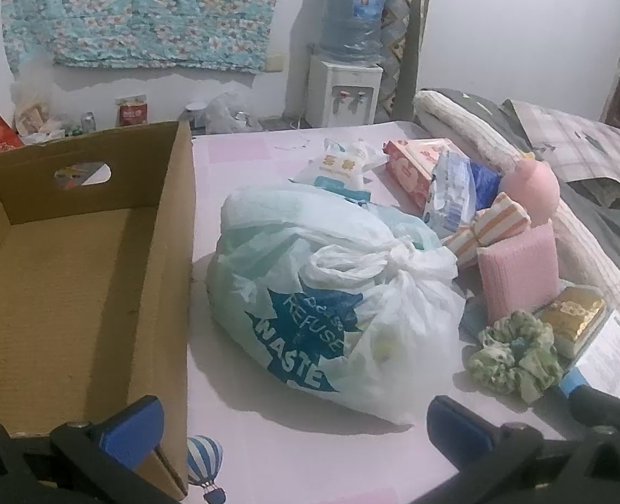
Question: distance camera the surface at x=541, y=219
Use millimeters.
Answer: 439 millimeters

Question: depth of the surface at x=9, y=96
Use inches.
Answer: 56.3 inches

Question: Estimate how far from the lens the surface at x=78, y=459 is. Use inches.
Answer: 2.7 inches

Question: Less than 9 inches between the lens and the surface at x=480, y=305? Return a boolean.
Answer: false

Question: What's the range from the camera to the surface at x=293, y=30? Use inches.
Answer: 68.4 inches

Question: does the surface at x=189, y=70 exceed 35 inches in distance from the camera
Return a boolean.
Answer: true

